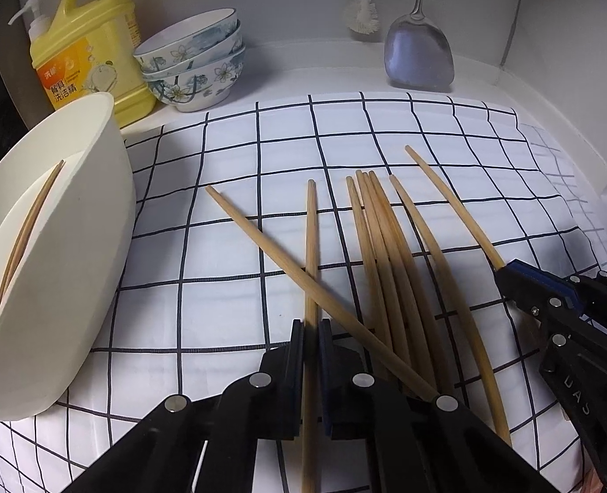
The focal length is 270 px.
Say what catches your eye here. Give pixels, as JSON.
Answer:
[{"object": "white tray", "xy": [46, 274]}]

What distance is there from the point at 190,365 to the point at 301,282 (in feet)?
0.239

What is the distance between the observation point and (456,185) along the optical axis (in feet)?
0.590

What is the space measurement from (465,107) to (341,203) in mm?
187

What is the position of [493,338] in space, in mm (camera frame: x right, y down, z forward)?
(107, 51, 118)

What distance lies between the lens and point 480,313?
0.417ft

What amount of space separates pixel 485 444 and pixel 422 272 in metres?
0.108

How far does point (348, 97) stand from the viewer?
218 mm

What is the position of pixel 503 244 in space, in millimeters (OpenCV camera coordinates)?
(138, -4, 150)

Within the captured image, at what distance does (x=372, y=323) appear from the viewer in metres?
0.128

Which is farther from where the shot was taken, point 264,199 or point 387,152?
point 387,152

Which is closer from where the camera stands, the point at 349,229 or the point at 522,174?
the point at 349,229

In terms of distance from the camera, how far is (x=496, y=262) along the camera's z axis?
0.463ft

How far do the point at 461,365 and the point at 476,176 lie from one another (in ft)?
0.506

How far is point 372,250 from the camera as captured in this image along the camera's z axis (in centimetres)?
15.0

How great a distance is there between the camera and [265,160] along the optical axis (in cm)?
19.7

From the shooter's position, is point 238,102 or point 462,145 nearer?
point 462,145

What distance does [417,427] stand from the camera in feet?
0.197
